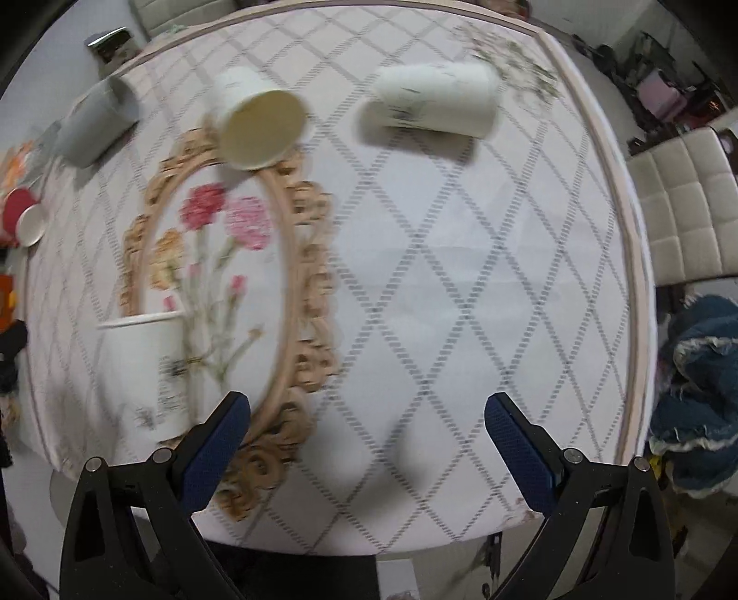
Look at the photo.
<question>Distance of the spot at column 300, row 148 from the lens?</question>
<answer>The depth is 20.4 centimetres.</answer>
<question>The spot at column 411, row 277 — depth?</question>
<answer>About 20.4 centimetres.</answer>
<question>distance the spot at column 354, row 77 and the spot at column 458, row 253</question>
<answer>Around 20.3 centimetres, point to point.</answer>
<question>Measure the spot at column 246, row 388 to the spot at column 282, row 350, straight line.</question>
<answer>About 4.4 centimetres apart.</answer>
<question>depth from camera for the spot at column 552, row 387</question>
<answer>I'd estimate 20.5 centimetres.</answer>
